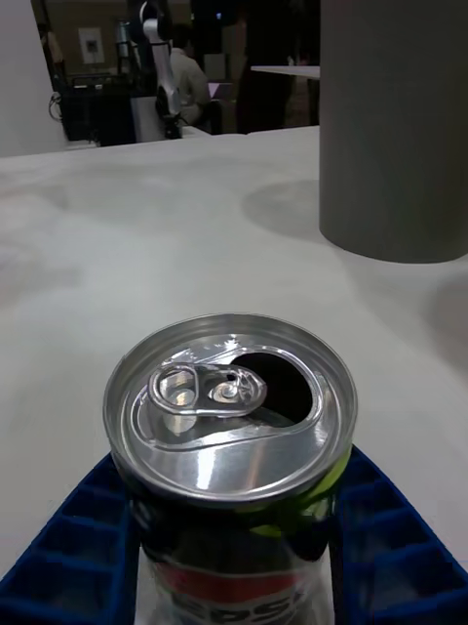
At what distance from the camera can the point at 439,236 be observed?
0.33 meters

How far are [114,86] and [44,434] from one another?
2.39 meters

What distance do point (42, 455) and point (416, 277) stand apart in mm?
300

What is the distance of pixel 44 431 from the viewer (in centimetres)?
19.6

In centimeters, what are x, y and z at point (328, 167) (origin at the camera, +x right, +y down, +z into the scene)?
(9.0, -13.5, 34.8)

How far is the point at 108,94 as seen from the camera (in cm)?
201.1

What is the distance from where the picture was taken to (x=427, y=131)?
0.28 m

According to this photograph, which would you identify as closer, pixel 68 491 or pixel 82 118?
pixel 68 491

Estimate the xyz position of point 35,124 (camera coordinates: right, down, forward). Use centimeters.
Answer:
(-117.2, -115.0, 228.3)

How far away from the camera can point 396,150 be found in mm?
293

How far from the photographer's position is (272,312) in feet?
0.93

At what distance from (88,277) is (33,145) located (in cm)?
247.2

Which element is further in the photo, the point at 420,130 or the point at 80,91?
the point at 80,91

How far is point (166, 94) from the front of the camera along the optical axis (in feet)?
6.58

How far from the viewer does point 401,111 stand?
0.28 m

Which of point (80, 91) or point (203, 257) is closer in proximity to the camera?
point (203, 257)

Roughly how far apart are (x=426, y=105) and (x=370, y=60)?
0.170 ft

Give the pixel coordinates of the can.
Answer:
(233, 430)
